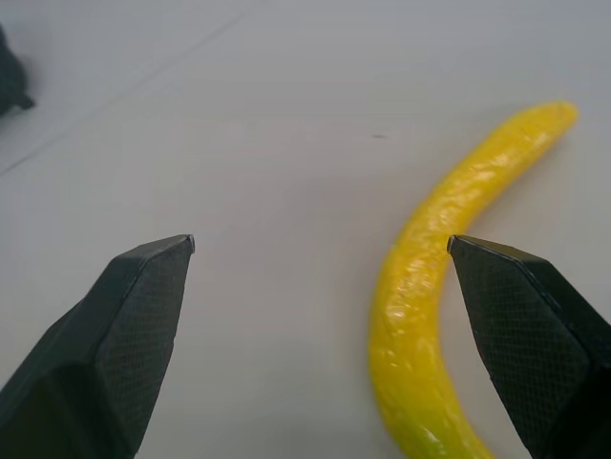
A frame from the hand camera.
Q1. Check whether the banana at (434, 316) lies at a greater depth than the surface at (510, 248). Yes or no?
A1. Yes

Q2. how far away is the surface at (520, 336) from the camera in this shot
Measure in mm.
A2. 70 millimeters

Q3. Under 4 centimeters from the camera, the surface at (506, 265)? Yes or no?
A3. No

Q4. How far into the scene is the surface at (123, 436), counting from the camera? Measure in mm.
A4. 62 millimeters

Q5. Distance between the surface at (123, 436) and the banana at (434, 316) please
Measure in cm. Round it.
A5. 11 centimeters

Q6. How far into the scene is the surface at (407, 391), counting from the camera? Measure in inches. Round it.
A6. 5 inches

